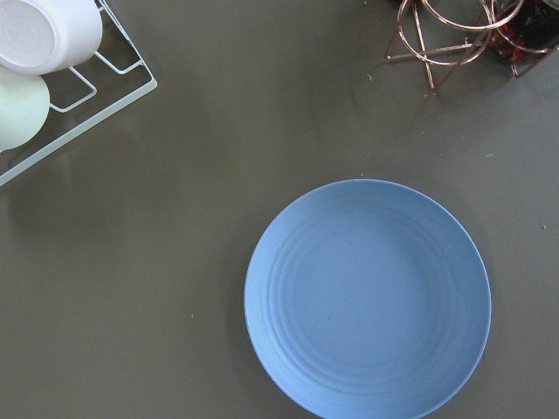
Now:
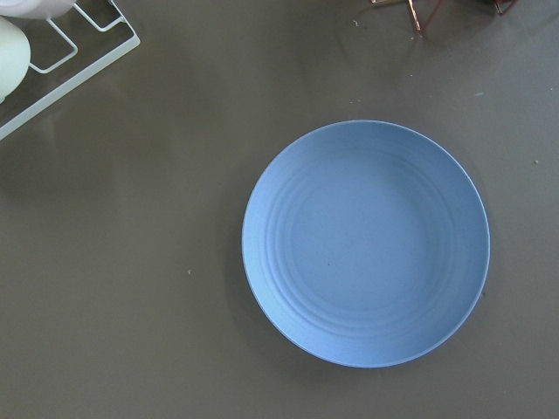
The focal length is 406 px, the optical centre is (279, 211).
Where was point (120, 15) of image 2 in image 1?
[139, 58]
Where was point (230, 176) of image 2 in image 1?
[237, 224]
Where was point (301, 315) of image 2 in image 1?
[299, 368]
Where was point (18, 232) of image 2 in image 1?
[29, 267]
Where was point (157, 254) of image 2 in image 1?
[162, 297]
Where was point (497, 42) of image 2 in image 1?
[511, 103]
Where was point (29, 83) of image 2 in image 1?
[49, 121]
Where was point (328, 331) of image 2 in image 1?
[325, 386]
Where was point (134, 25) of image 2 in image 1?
[153, 68]
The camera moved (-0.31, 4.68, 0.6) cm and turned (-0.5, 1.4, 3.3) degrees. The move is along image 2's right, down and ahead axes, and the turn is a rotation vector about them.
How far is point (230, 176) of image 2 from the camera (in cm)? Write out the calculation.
Match in image 1: (237, 224)
Lens distortion: small
Without the rotation = (237, 224) rotated by (0.5, -1.4, -3.3) degrees = (228, 223)
Parallax in y = 223 - 176 = 47 px
Pixels from centre = 223 - 211 = 12 px
Depth = (focal length × move down - pixels from centre × move ahead) / parallax = (406 × 4.68 - 12 × 0.6) / 47 = (1900.08 - 7.2) / 47 = 1892.88 / 47 = 40.3 cm
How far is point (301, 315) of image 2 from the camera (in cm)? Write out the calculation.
Match in image 1: (299, 368)
Lens distortion: small
Without the rotation = (299, 368) rotated by (0.5, -1.4, -3.3) degrees = (298, 363)
Parallax in y = 363 - 315 = 48 px
Pixels from centre = 363 - 211 = 152 px
Depth = (focal length × move down - pixels from centre × move ahead) / parallax = (406 × 4.68 - 152 × 0.6) / 48 = (1900.08 - 91.2) / 48 = 1808.88 / 48 = 37.7 cm
